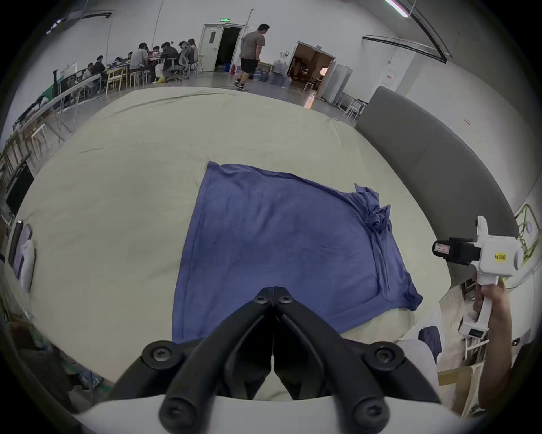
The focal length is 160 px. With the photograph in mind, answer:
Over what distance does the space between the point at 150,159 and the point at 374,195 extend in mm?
681

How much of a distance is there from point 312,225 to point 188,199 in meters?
0.272

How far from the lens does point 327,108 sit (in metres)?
4.347

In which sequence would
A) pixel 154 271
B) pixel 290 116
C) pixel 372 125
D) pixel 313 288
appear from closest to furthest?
1. pixel 154 271
2. pixel 313 288
3. pixel 290 116
4. pixel 372 125

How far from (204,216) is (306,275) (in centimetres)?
22.1

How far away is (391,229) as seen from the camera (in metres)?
0.449

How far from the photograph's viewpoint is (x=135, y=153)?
1.074 feet

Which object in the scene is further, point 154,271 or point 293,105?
point 293,105

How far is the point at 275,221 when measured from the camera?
0.329 metres

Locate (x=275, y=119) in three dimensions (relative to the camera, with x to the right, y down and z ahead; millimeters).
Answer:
(21, -473, 690)

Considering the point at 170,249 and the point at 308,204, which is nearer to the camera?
the point at 170,249

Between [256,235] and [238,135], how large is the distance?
0.384m

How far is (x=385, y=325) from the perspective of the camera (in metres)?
0.251

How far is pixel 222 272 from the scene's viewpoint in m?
0.241

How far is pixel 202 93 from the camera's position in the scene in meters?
0.733

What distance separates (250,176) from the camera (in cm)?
38.9

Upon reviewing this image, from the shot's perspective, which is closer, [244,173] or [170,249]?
[170,249]

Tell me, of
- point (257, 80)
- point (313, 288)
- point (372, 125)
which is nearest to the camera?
point (313, 288)

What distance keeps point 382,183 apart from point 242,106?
0.808 m

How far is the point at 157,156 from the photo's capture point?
34.7cm

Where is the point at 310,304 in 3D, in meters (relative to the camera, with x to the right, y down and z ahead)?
(0.069, 0.152, 0.249)

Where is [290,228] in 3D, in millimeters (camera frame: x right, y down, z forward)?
(40, 22, 330)

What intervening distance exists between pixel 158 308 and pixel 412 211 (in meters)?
1.033
